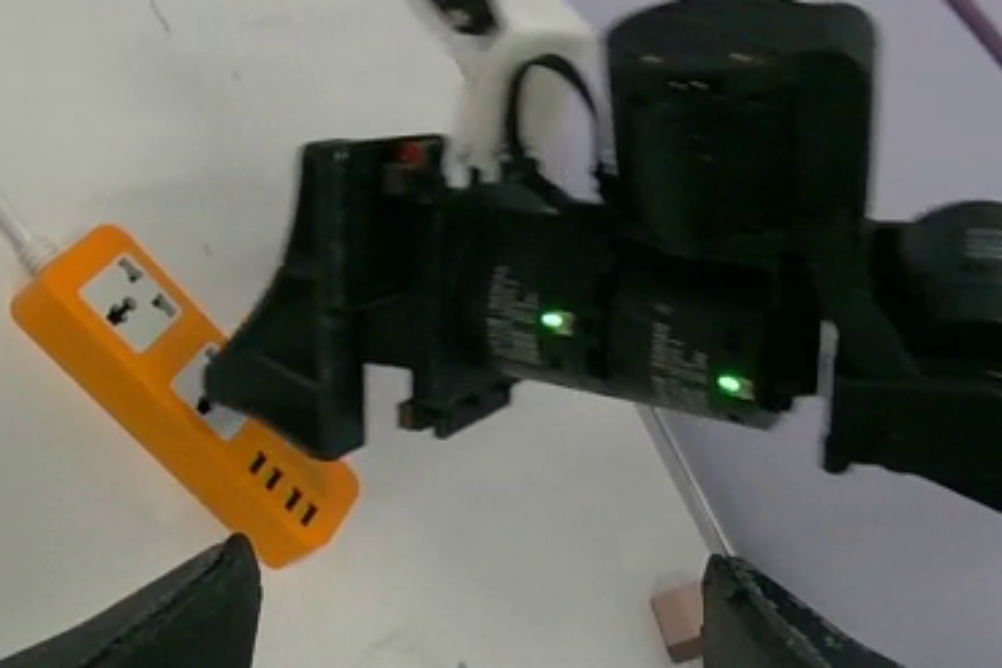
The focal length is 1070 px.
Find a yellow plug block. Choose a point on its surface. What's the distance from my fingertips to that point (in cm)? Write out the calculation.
Where the fingertips would meet: at (477, 573), depth ≈ 14.9 cm
Yellow plug block: at (104, 310), depth ≈ 41.7 cm
Ahead = object depth - fingertip depth = 41.7 - 14.9 = 26.8 cm
Right of the fingertips ≈ -15.8 cm
Down from the fingertips ≈ -7.1 cm
Total distance = sqrt(ahead^2 + right^2 + down^2) = sqrt(26.8^2 + (-15.8)^2 + (-7.1)^2) = 31.9 cm
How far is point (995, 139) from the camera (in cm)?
64.3
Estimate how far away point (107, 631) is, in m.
0.108
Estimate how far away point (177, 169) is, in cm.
51.4
